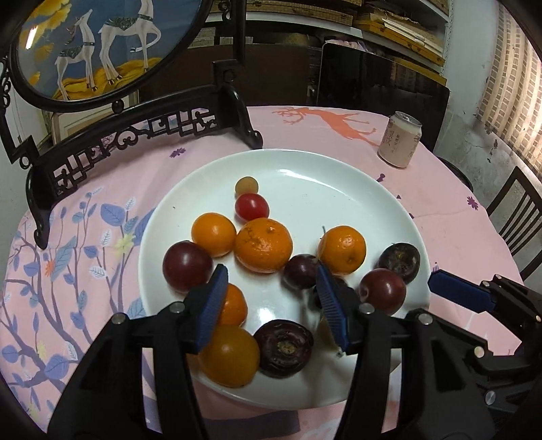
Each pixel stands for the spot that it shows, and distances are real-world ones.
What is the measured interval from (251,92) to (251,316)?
0.983 metres

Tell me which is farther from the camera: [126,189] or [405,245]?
[126,189]

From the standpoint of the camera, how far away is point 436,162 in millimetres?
350

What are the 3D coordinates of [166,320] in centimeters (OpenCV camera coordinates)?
(-4.1, 4.1, 6.7)

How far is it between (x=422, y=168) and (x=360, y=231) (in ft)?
0.850

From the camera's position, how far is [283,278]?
15.5 centimetres

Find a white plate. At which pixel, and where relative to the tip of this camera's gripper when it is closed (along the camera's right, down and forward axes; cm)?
(305, 176), offset (4.2, -8.1, 11.5)

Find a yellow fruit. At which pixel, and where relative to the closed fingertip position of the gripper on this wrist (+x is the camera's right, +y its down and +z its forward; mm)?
(230, 355), offset (-20, 36, -45)

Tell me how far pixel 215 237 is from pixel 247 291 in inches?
1.96

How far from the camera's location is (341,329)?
0.223ft

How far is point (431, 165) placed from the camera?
0.338 meters

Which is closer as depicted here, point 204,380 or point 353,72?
point 204,380

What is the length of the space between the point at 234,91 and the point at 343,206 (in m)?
0.234

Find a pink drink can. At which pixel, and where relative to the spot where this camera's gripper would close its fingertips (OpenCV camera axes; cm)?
(400,140), offset (21.4, -15.7, 15.0)

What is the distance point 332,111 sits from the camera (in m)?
0.456

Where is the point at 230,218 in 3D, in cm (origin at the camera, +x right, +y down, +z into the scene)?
(-4.1, 0.3, 20.6)

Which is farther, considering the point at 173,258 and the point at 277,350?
the point at 173,258

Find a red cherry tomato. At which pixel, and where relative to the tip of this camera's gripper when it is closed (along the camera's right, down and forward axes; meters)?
[251,206], offset (-0.017, -0.042, 0.053)

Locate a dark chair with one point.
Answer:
[518, 217]

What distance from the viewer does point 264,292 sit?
0.157m

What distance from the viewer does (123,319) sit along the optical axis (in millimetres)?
62

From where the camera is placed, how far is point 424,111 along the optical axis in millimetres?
1113
